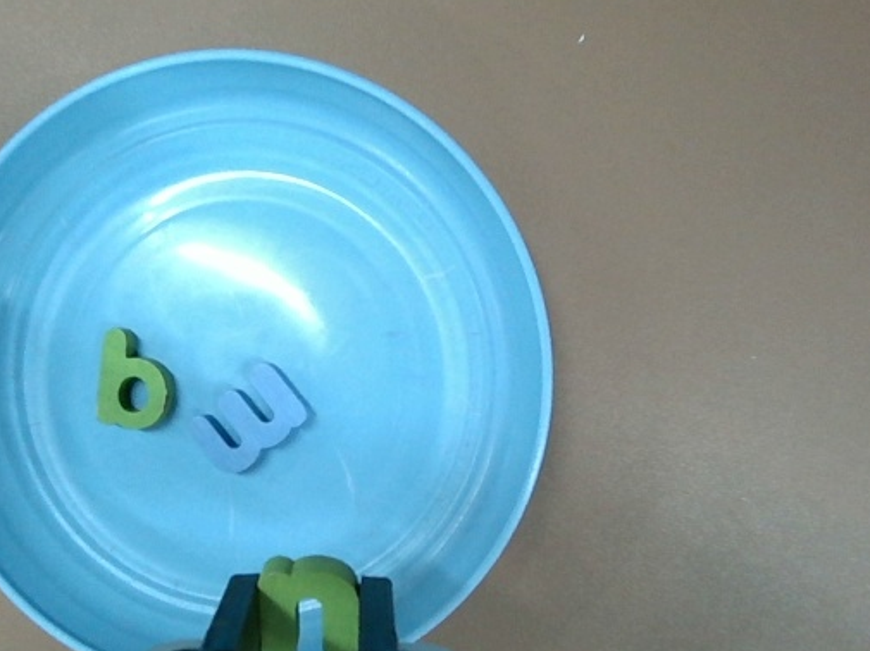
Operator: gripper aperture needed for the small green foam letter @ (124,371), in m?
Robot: Probably around 0.024 m.
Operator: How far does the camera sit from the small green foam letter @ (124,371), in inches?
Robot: Its depth is about 8.7 in.
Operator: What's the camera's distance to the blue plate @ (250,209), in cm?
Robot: 22.1 cm from the camera.
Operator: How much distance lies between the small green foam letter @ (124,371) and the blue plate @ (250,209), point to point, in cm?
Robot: Around 6.8 cm.
